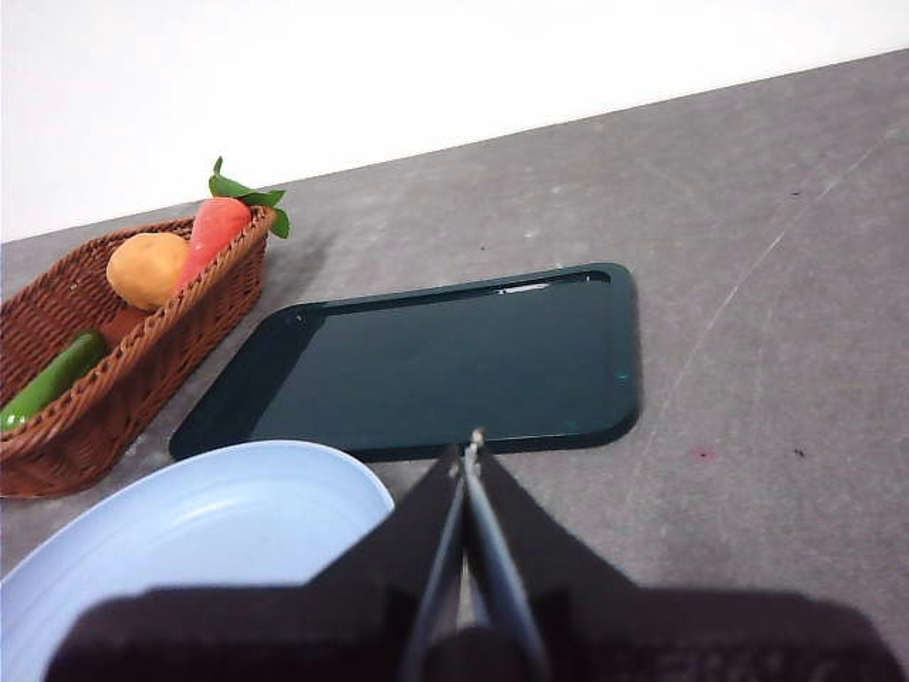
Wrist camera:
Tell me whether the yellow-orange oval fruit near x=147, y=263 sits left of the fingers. Yep
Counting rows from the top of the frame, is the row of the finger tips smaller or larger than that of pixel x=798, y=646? The row number is smaller for the finger tips.
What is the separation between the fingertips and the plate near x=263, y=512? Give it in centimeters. Close to 21.6 cm.
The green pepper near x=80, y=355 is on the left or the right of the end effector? Left, no doubt.
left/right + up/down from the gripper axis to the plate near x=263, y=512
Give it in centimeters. In the gripper's frame, pointing the fingers straight at the plate near x=263, y=512 calls for a shift of 9.9 cm to the left and 12.1 cm down.
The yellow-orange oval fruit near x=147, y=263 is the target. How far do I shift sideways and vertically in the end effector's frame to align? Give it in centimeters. Shift 23.9 cm to the left and 5.0 cm down.
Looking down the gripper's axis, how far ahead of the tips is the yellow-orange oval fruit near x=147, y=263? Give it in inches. Approx. 14.1 in.
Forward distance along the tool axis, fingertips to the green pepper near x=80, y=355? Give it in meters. 0.282 m ahead.
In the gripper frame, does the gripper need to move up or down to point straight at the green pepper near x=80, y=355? To aim directly at the green pepper near x=80, y=355, the end effector must shift, in its own frame, down.
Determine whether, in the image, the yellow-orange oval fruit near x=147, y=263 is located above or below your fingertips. The yellow-orange oval fruit near x=147, y=263 appears above the fingertips in the image.
